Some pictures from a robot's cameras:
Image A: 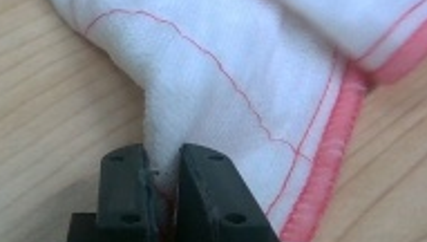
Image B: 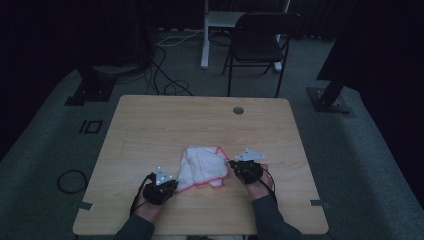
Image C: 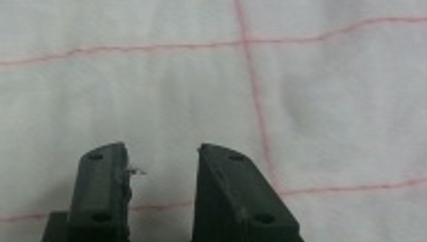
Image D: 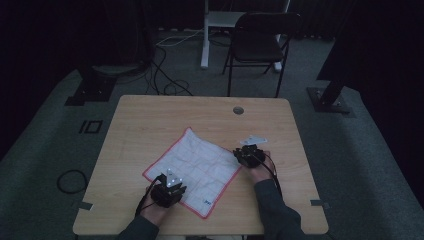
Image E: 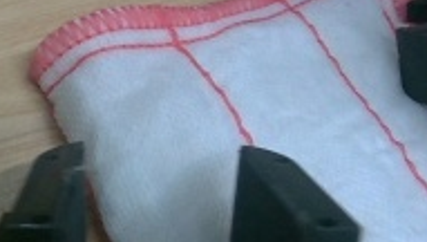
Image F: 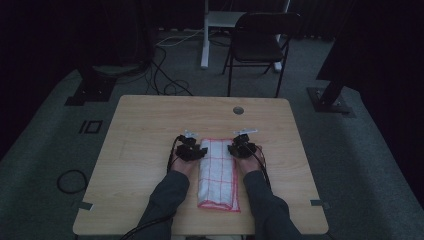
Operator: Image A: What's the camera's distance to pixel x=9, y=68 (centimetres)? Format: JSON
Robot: {"answer_cm": 12.6}
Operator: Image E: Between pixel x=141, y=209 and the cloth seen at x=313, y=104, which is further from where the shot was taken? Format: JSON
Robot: {"answer": "cloth seen at x=313, y=104"}
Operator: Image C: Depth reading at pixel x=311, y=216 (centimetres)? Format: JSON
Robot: {"answer_cm": 14.9}
